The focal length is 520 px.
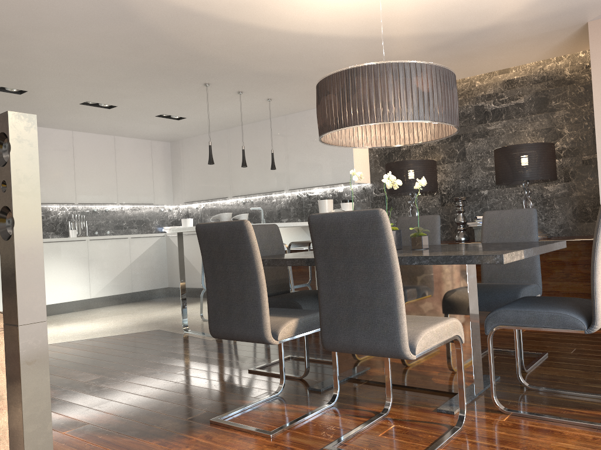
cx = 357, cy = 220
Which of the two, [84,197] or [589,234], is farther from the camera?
[84,197]

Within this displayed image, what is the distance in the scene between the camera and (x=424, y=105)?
2599 millimetres

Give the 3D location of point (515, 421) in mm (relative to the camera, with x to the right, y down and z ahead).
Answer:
(698, 895, 2287)

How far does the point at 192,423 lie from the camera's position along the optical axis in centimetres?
250

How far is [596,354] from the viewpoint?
3.31 metres

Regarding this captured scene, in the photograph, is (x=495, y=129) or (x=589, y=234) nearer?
(x=589, y=234)

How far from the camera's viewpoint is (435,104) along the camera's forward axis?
8.63 feet

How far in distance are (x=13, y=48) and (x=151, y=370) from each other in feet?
9.22

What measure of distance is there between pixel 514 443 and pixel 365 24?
321 cm

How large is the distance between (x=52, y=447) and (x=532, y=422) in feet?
6.02

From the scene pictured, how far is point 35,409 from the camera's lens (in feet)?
4.61

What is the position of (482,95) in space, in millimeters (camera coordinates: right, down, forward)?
(1411, -1403, 5830)

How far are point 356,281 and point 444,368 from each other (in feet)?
3.36

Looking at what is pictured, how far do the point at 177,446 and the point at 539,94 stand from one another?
481 centimetres

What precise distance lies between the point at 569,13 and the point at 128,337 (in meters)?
4.76

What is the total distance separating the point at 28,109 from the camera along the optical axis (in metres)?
6.00

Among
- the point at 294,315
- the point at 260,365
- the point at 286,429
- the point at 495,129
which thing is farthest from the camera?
the point at 495,129

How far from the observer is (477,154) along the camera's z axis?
5876 millimetres

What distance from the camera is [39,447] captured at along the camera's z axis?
1.41 metres

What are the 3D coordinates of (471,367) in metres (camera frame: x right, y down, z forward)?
(0.58, 0.75, 2.62)

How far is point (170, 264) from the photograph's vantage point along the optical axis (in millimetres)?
8024

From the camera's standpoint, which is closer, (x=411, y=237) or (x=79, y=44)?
(x=411, y=237)

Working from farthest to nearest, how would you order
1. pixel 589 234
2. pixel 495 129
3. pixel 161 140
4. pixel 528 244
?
pixel 161 140 → pixel 495 129 → pixel 589 234 → pixel 528 244
